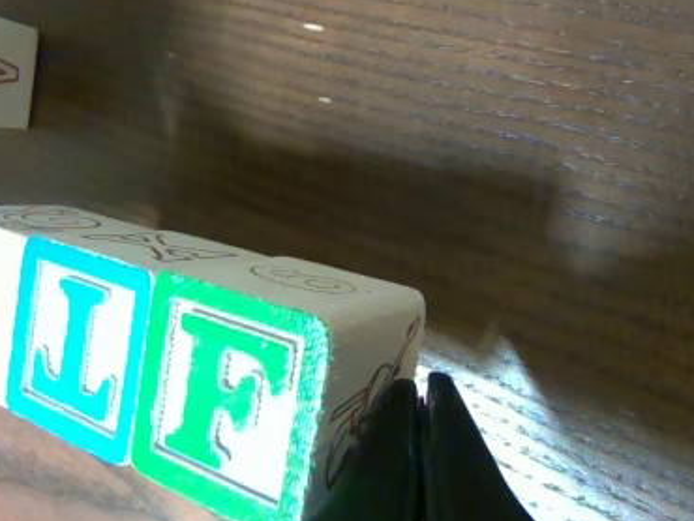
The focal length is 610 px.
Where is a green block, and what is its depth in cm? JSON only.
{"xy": [235, 358], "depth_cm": 7.9}
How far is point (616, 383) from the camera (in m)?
0.110
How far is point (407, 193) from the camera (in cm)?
12.9
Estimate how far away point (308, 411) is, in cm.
7.5
